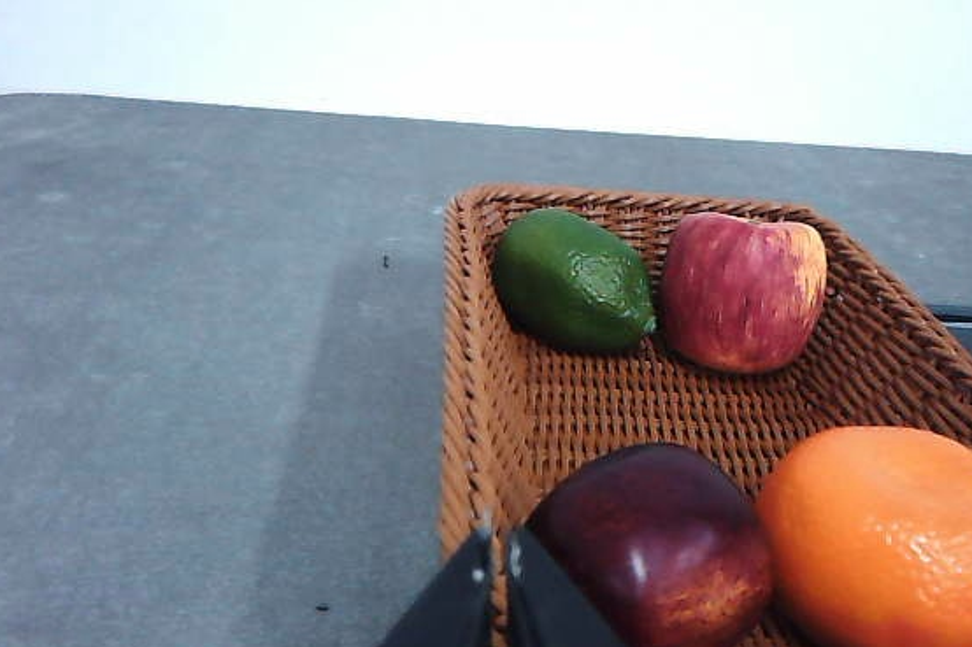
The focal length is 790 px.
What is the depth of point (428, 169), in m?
0.601
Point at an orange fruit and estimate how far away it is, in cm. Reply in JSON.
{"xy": [900, 544], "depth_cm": 20.6}
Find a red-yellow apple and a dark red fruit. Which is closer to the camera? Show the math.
Red-yellow apple: pixel (743, 290), depth ≈ 33.1 cm
Dark red fruit: pixel (660, 547), depth ≈ 19.8 cm
Compare the depths: 19.8 < 33.1
Closer: dark red fruit
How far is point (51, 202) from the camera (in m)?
0.492
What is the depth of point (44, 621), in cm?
24.3
